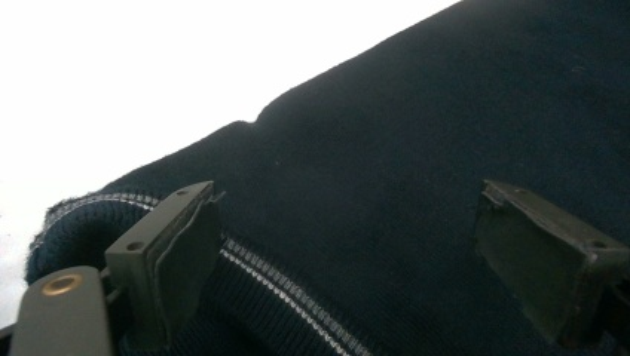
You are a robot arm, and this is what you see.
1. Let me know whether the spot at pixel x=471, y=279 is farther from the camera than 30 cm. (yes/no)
No
